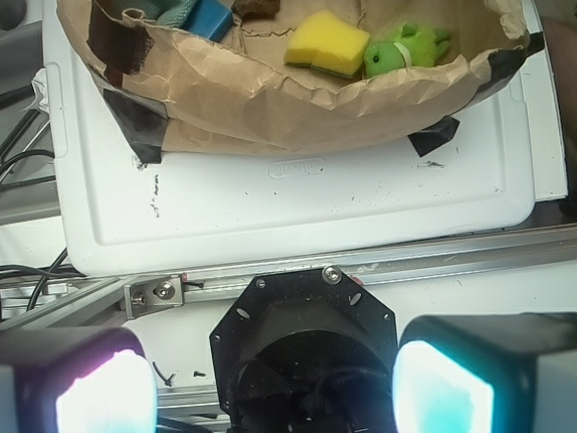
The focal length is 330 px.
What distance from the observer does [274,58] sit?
283 millimetres

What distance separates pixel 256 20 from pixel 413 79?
0.177 meters

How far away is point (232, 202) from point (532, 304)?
290 mm

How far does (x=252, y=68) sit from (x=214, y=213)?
150 millimetres

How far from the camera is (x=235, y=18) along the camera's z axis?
0.277 meters

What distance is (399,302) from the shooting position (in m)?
0.298

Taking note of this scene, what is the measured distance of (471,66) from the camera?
6.56 inches

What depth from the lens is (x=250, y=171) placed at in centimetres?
29.3

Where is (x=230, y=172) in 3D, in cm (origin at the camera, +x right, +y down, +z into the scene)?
(-5.1, -3.9, 29.3)

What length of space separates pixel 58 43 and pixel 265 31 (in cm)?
19.7

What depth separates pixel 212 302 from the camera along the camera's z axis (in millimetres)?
302

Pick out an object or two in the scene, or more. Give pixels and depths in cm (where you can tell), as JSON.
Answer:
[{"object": "metal rail", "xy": [359, 272]}, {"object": "sponge", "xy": [328, 41], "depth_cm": 25.8}]

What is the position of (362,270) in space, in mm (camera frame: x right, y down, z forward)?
(65, 47, 296)

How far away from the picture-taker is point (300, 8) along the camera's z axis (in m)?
0.285

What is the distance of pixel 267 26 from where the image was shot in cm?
28.4
